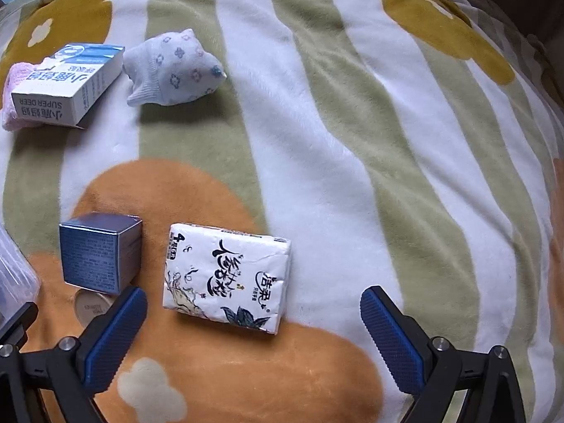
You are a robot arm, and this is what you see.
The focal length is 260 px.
From the lens, the white SUPER DEER box near (69, 86) is about 0.122 metres away.
To grasp the white tissue pack, the gripper must open about 0.062 metres.
From where the picture was taken, the blue box near (100, 257) is about 0.109 metres away.
From the lens, the pale blue sock is about 0.131 metres away.
